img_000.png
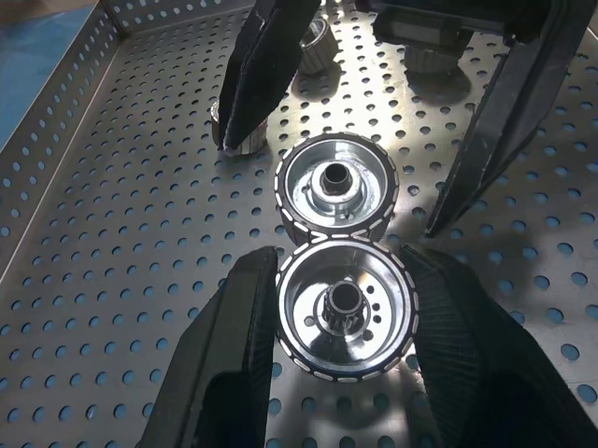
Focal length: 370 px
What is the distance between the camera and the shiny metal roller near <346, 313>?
about 92 mm

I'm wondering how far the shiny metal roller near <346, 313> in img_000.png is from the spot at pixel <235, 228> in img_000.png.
about 129 mm

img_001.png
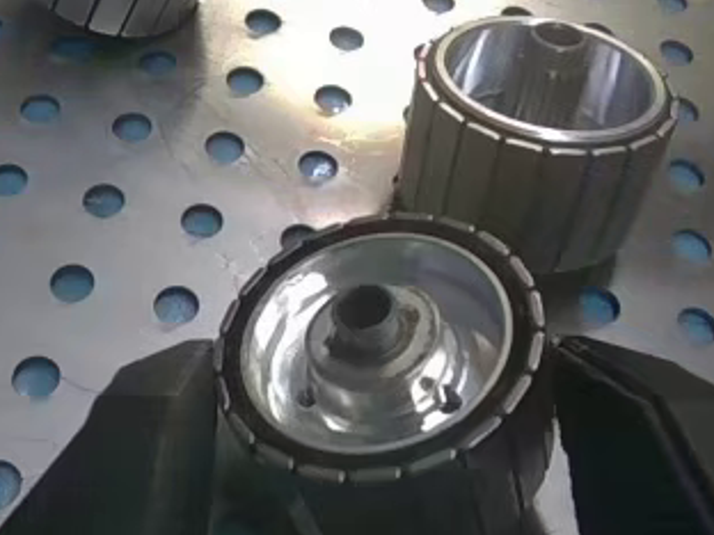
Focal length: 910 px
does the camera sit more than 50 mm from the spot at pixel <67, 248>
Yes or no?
yes

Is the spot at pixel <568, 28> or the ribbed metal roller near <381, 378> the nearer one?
the ribbed metal roller near <381, 378>

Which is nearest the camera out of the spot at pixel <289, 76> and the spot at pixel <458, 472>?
the spot at pixel <458, 472>

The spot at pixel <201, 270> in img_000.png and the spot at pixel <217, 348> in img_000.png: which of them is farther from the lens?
the spot at pixel <201, 270> in img_000.png

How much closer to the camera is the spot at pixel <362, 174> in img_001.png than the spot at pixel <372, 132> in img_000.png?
86 mm

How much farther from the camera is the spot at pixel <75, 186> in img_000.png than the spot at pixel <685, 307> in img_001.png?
130 mm

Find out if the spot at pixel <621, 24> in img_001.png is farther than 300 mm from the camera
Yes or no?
no

